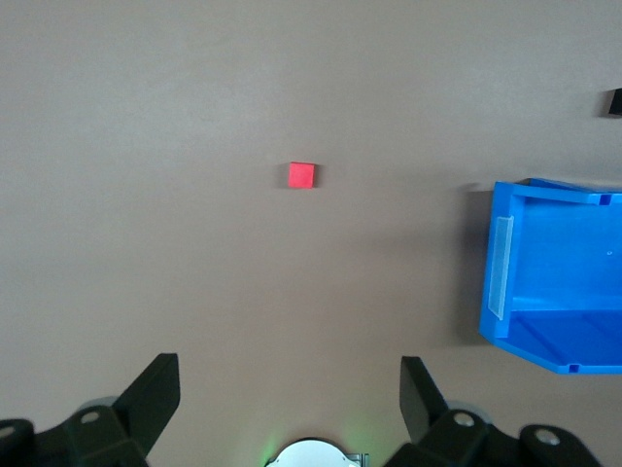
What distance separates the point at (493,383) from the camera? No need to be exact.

26 inches

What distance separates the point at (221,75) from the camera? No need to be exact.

22 inches

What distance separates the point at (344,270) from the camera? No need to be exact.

24 inches

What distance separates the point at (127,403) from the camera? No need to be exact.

5 inches

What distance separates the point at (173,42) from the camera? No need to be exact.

21 inches

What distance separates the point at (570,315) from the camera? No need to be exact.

24 inches

